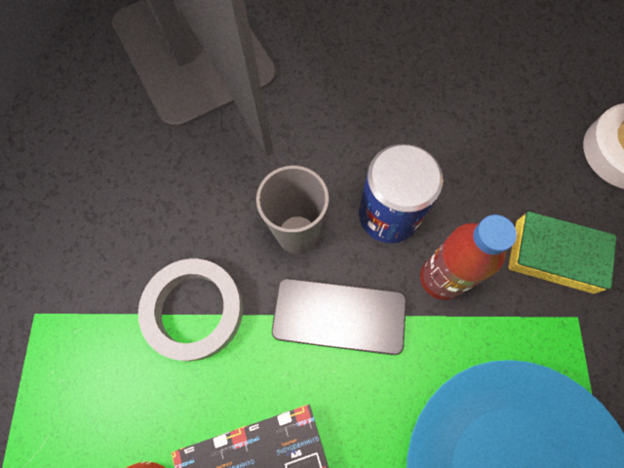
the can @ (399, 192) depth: 16.6 inches
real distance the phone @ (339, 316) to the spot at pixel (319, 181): 6.1 inches
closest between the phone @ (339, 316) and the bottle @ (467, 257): the bottle
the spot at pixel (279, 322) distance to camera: 19.0 inches
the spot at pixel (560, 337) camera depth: 19.0 inches
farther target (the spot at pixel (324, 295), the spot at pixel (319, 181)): the spot at pixel (324, 295)
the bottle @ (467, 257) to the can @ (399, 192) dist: 3.5 inches
